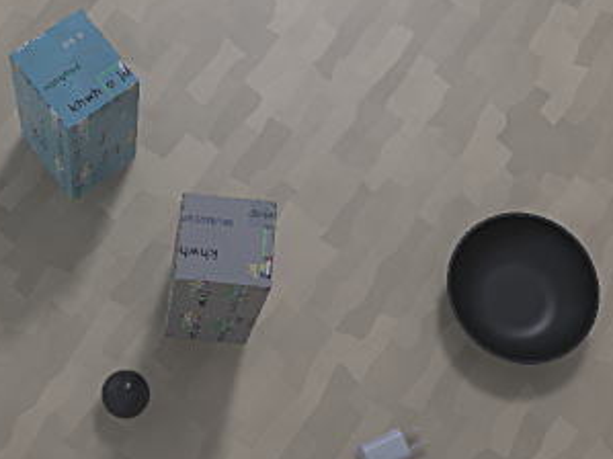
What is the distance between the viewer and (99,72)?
3.545ft

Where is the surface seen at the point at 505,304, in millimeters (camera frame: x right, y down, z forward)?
(170, 64, 1259)

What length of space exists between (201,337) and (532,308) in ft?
0.939

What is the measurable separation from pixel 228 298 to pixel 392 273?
0.233 m

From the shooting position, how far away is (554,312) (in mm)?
1261

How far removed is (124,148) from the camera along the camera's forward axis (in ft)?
3.960

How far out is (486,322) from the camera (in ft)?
4.109

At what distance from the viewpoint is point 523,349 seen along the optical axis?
1.241m

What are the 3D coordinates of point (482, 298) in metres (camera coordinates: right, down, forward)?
(0.151, 0.058, 1.258)

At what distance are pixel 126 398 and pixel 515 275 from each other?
0.355m

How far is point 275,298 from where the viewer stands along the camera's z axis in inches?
48.75

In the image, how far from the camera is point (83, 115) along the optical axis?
3.509 feet

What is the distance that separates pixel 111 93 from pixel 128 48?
0.214 m

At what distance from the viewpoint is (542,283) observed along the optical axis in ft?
4.162

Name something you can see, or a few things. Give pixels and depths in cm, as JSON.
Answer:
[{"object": "box", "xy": [220, 267], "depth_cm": 102.8}, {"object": "bowl", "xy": [523, 287], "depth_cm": 126.5}, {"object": "charger", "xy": [386, 451], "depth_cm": 119.5}]
